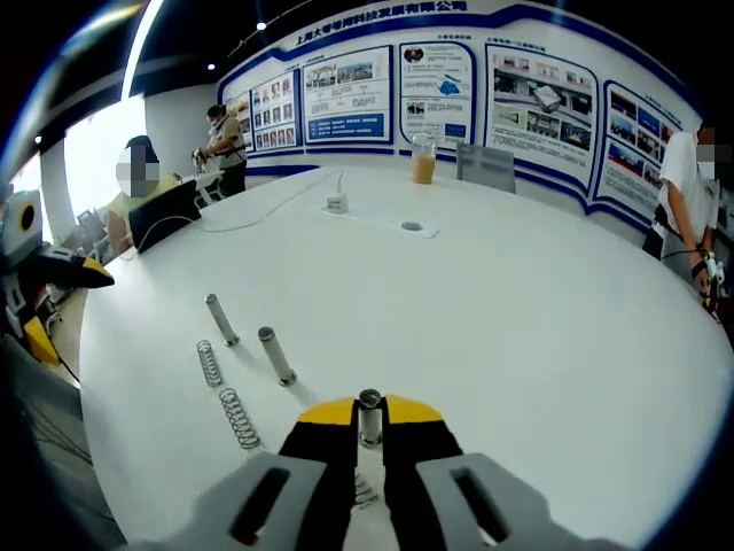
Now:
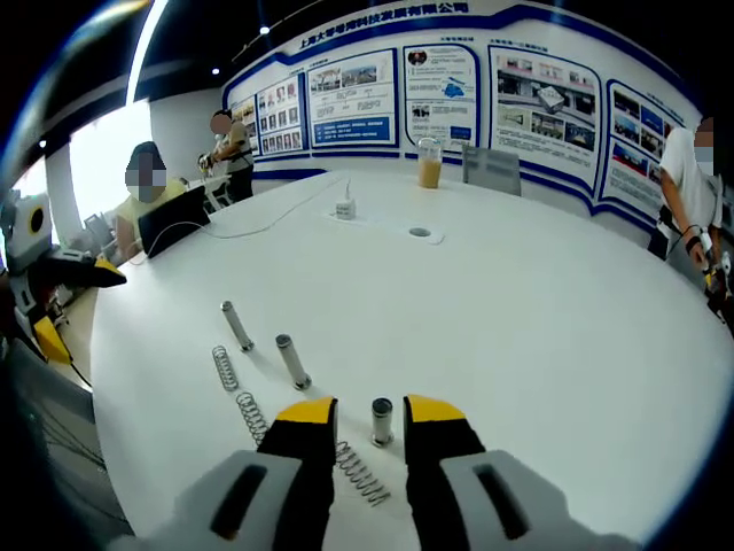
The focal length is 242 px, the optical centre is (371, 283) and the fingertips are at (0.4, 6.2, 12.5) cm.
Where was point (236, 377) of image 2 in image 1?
[220, 372]
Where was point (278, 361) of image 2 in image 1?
[261, 355]
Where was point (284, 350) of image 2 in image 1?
[267, 344]
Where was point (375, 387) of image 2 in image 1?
[360, 381]
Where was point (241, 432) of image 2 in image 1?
[225, 429]
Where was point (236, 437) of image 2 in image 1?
[221, 436]
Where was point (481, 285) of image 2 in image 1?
[475, 280]
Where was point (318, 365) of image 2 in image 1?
[305, 361]
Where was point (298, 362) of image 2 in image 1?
[282, 356]
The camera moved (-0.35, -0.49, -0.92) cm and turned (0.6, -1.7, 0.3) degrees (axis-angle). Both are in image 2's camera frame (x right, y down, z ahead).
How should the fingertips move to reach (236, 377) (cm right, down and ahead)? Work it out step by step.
In image 1: (220, 372)
Lens distortion: too large to triangulate
Depth ≈ 19.2 cm
Right of the camera ≈ -12.9 cm
Down from the camera ≈ 8.9 cm
Offset = (right, down, depth) − fingertips = (-12.9, 8.9, 19.2) − (0.4, 6.2, 12.5) = (-13.3, 2.7, 6.7) cm
Is that point where the fingertips would close? no
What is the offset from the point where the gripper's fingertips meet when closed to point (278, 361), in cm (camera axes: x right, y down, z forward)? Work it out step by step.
In image 1: (261, 355)
Lens distortion: small
With the camera's turn undone = (261, 355) rotated by (-0.6, 1.7, -0.3) degrees = (270, 357)
Shift in x = 270 − 278 = -8 px, too small to triangulate
Depth ≈ 21.1 cm
Right of the camera ≈ -9.0 cm
Down from the camera ≈ 7.4 cm
Offset = (right, down, depth) − fingertips = (-9.0, 7.4, 21.1) − (0.4, 6.2, 12.5) = (-9.4, 1.2, 8.6) cm
Is that point where the fingertips would close? no
